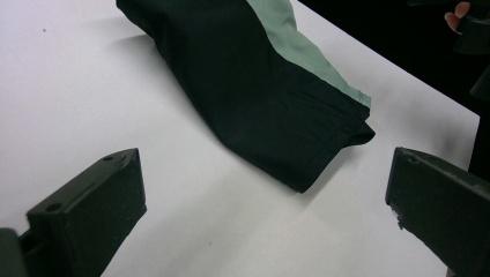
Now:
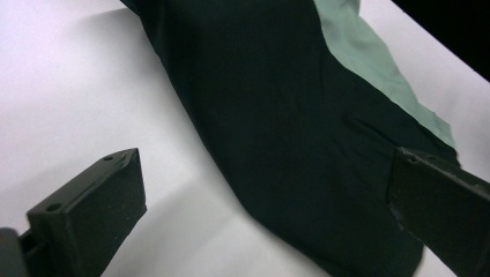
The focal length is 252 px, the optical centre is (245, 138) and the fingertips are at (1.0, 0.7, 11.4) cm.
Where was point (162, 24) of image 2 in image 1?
[165, 36]
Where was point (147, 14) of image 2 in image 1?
[156, 31]
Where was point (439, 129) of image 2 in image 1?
[360, 98]
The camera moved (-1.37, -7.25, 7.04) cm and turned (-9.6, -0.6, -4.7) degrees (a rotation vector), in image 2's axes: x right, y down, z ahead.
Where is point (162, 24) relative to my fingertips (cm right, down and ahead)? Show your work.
Match in image 1: (165, 36)
Lens distortion: small
Without the rotation = (165, 36) rotated by (9.6, 0.6, 4.7) degrees = (172, -24)
Parallax in y = -24 − 24 = -48 px
Pixels from centre = -24 − 138 = -162 px
Depth = (focal length × move down − pixels from centre × move ahead) ÷ parallax = (252 × (-7.25) − (-162) × 7.04) ÷ (-48) = (-1827 − (-1140.48)) ÷ (-48) = -686.52 ÷ (-48) = 14.3 cm
Right of the camera = (x − centre x) × depth ÷ focal length = (162 − 245) × 14.3 ÷ 252 = -4.7 cm
Down from the camera = (y − centre y) × depth ÷ focal length = (24 − 138) × 14.3 ÷ 252 = -6.5 cm
Offset = (right, down, depth) − fingertips = (-4.7, -6.5, 14.3) − (1.0, 0.7, 11.4) = (-5.7, -7.2, 2.9) cm
Between the fingers? no
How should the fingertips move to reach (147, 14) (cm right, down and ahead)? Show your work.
Match in image 1: (156, 31)
Lens distortion: small
Without the rotation = (156, 31) rotated by (9.6, 0.6, 4.7) degrees = (162, -30)
Parallax in y = -30 − 14 = -44 px
Pixels from centre = -30 − 138 = -168 px
Depth = (focal length × move down − pixels from centre × move ahead) ÷ parallax = (252 × (-7.25) − (-168) × 7.04) ÷ (-44) = (-1827 − (-1182.72)) ÷ (-44) = -644.28 ÷ (-44) = 14.6 cm
Right of the camera = (x − centre x) × depth ÷ focal length = (147 − 245) × 14.6 ÷ 252 = -5.7 cm
Down from the camera = (y − centre y) × depth ÷ focal length = (14 − 138) × 14.6 ÷ 252 = -7.2 cm
Offset = (right, down, depth) − fingertips = (-5.7, -7.2, 14.6) − (1.0, 0.7, 11.4) = (-6.7, -7.9, 3.2) cm
Between the fingers? no
